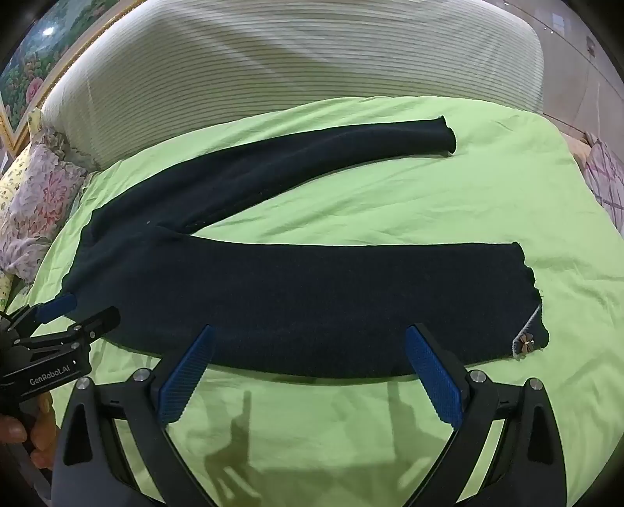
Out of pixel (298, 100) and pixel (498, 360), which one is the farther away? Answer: pixel (298, 100)
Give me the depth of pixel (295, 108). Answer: 37.6cm
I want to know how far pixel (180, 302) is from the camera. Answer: 21.7cm
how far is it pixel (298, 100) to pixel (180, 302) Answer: 40.9cm
